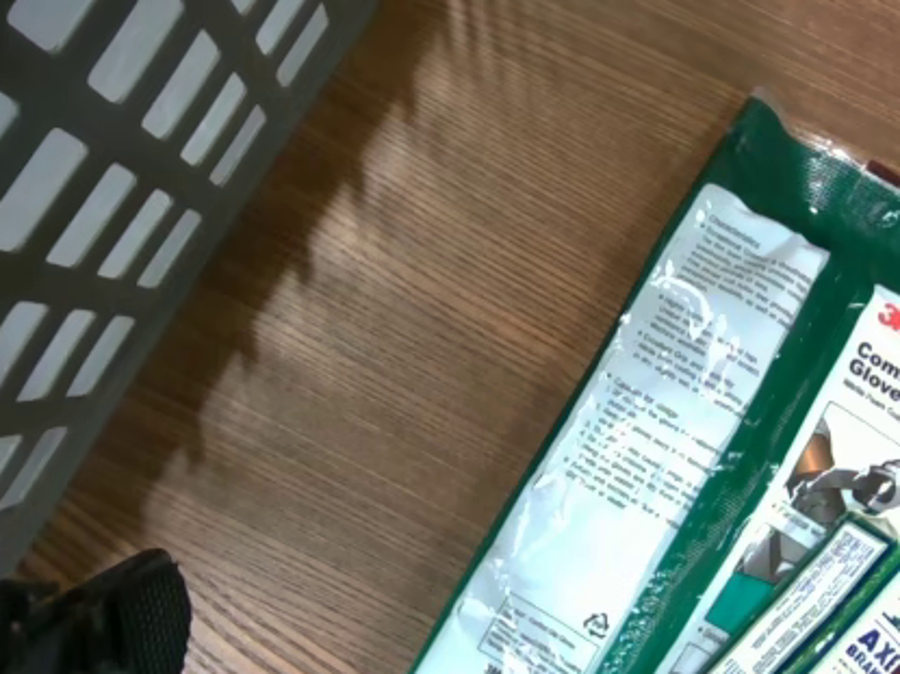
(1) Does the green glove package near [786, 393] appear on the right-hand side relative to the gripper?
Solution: yep
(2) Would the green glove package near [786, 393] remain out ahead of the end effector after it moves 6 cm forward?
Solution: yep
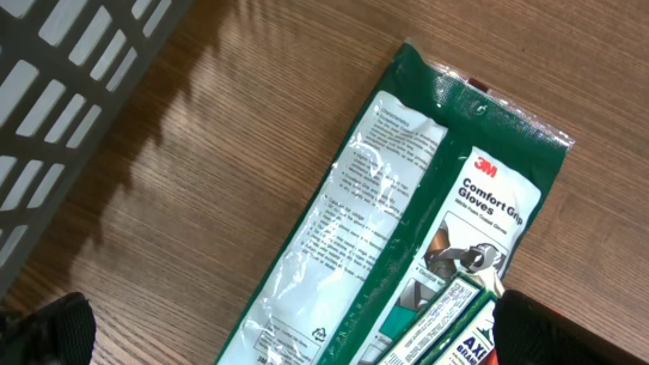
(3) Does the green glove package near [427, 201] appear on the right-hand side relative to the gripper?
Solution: yep
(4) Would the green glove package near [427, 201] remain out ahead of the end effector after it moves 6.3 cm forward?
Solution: yep
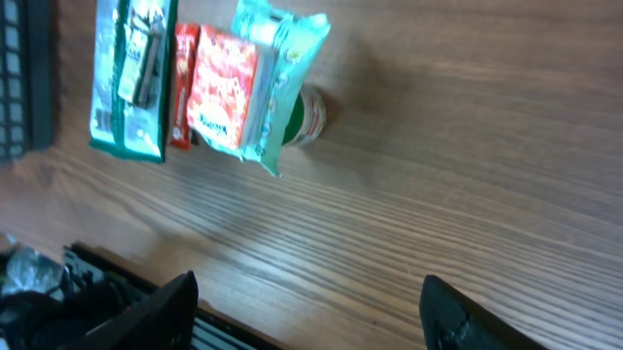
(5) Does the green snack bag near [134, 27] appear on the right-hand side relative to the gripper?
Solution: nope
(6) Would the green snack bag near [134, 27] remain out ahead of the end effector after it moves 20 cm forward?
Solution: yep
